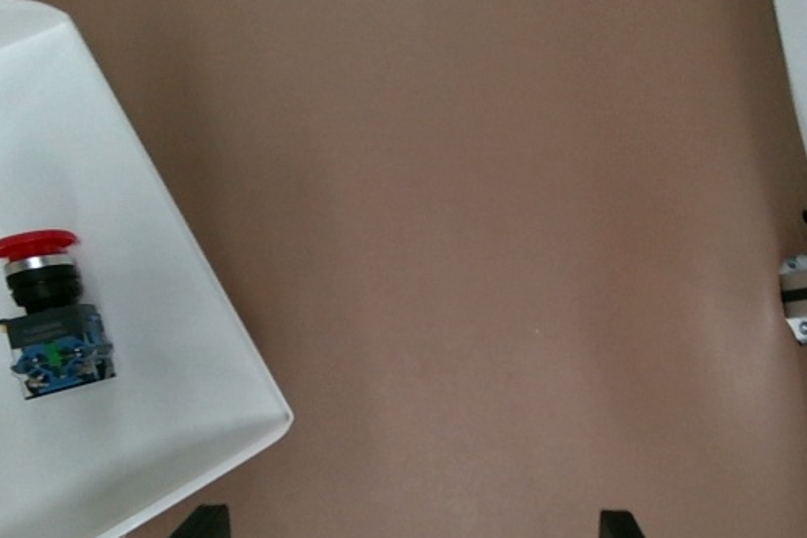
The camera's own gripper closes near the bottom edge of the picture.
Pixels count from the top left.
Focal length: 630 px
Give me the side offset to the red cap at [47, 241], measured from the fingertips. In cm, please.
left by 19.0
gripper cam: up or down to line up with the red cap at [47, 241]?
up
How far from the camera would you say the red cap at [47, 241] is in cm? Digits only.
30.4
